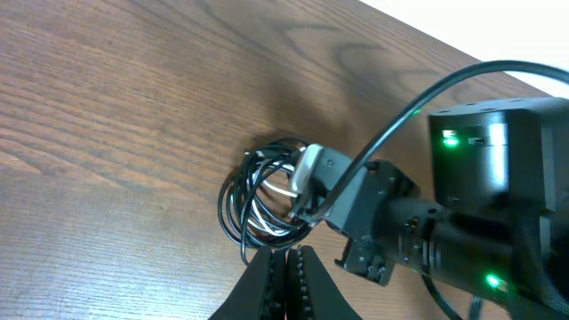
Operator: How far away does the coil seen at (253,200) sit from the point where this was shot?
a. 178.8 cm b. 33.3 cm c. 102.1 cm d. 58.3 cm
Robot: b
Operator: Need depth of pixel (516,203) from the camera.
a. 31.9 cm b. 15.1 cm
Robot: b
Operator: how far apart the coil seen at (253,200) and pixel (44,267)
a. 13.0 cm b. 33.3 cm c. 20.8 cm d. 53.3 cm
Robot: c
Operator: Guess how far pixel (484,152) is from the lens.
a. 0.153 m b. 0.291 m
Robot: a
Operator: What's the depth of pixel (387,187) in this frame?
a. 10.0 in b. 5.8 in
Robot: a
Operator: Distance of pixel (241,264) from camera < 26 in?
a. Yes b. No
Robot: a
